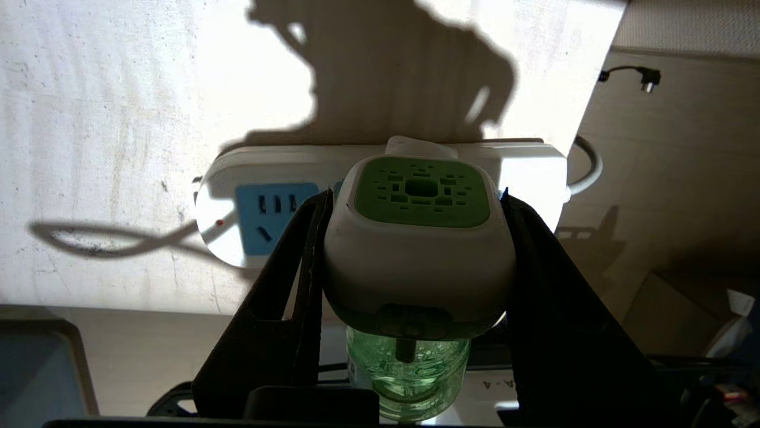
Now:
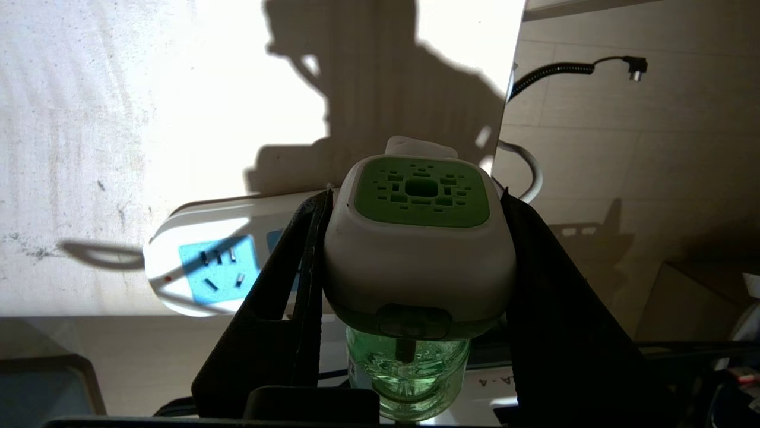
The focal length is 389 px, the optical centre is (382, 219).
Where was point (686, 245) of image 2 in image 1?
[673, 256]
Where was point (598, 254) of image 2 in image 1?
[590, 259]
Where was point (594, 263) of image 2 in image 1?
[585, 266]
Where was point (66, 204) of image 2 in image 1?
[126, 202]
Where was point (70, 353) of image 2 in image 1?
[56, 319]
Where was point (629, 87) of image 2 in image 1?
[639, 97]
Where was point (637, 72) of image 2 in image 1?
[650, 84]
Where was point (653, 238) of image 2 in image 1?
[644, 247]
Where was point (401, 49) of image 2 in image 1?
[485, 73]
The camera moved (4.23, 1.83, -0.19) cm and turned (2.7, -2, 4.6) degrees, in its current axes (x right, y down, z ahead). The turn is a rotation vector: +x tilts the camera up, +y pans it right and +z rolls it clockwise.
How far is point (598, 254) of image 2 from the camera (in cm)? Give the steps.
In image 1: (590, 259)
Lens distortion: small
Without the rotation = (590, 259) rotated by (-2.7, 2, -4.6) degrees = (612, 261)
Shift in x = 612 − 598 = 14 px
Pixels from centre = 612 − 382 = 230 px
Depth = (focal length × move right − pixels from centre × move ahead) / shift = (389 × 4.23 − 230 × (-0.19)) / 14 = (1645.47 − (-43.7)) / 14 = 1689.17 / 14 = 120.7 cm
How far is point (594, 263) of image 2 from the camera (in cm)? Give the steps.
In image 1: (585, 266)
Lens distortion: small
Without the rotation = (585, 266) rotated by (-2.7, 2, -4.6) degrees = (608, 268)
Shift in x = 608 − 594 = 14 px
Pixels from centre = 608 − 382 = 226 px
Depth = (focal length × move right − pixels from centre × move ahead) / shift = (389 × 4.23 − 226 × (-0.19)) / 14 = (1645.47 − (-42.94)) / 14 = 1688.41 / 14 = 120.6 cm
